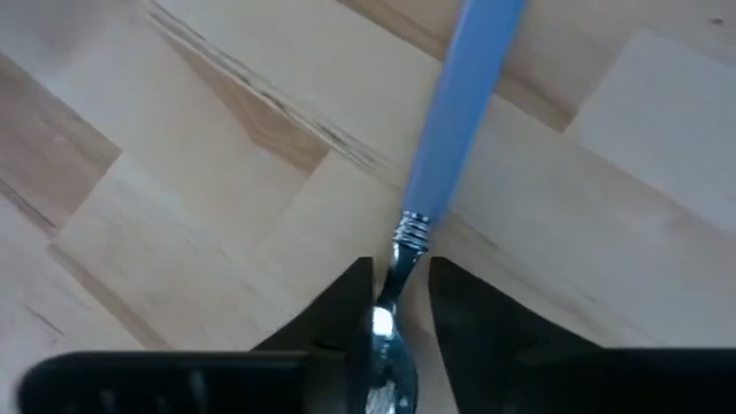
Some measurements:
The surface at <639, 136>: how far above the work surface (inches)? Its height is 0.0 in.
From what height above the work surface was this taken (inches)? The camera is at 4.1 in.
